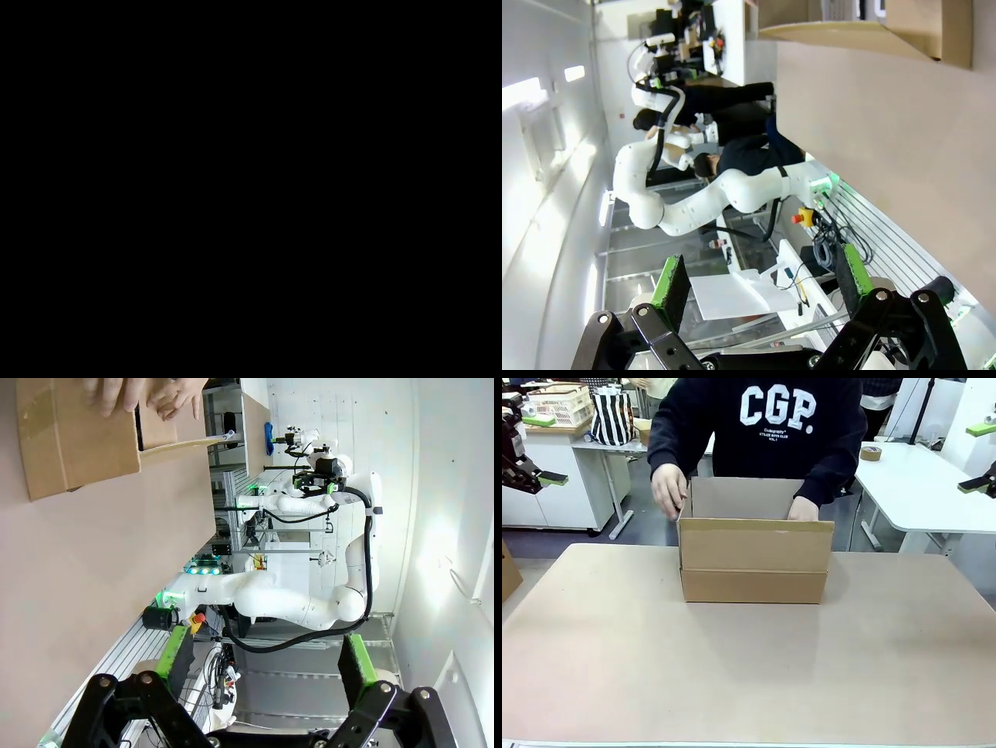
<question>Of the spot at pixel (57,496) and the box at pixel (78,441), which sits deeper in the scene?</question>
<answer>The spot at pixel (57,496)</answer>
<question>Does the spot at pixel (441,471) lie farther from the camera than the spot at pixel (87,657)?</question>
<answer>Yes</answer>
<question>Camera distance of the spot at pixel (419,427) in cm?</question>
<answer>~266.3 centimeters</answer>
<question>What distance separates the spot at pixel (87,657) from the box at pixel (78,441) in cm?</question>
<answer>~39.7 centimeters</answer>
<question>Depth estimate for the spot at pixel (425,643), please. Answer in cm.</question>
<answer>~276.3 centimeters</answer>
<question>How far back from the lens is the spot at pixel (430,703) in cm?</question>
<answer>~7.9 centimeters</answer>
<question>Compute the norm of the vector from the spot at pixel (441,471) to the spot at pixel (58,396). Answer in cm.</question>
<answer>~321.5 centimeters</answer>
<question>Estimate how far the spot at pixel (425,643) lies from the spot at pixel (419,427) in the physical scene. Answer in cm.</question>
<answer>~262.1 centimeters</answer>
